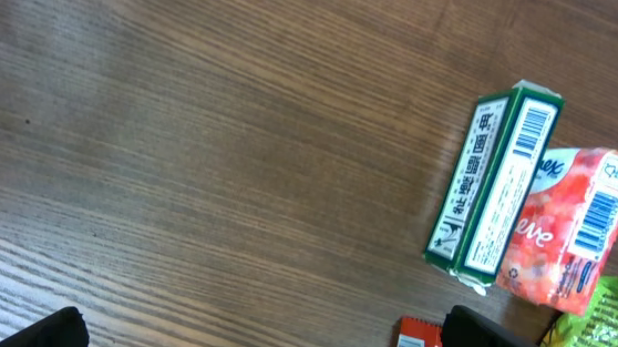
Ignore everything else; how wide is the green box?
I'd put it at 3.7cm.
How far away from the viewer does the green box sit?
About 16.7cm from the camera.
How long is the green box from one end to the other?
around 9.7cm
